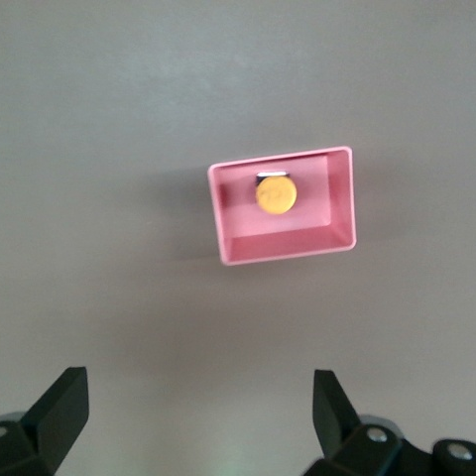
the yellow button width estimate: 0.04m
